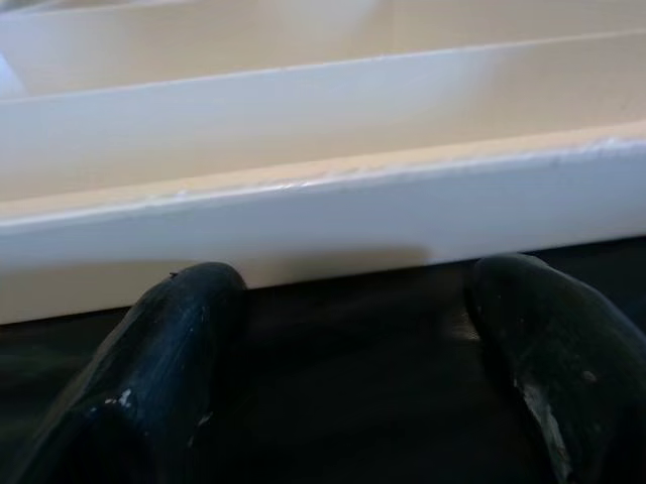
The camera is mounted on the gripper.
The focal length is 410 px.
1. I want to know how far pixel (562,446) is from the camera. Reply in plain English.
6.5 cm from the camera.
2. Using depth, how far is pixel (553,402) from pixel (240,346)? Reply in plain English.
The distance is about 6.3 cm.
3. If I drew a straight line from pixel (452,366) to pixel (363,257), how long would it be? Reply in plain English.
They're about 3.2 cm apart.
4. Find the depth of pixel (285,234). Reply in plain English.
I'd estimate 8.3 cm.
5. i need the depth for pixel (640,230)
Reply in plain English.
About 9.9 cm from the camera.
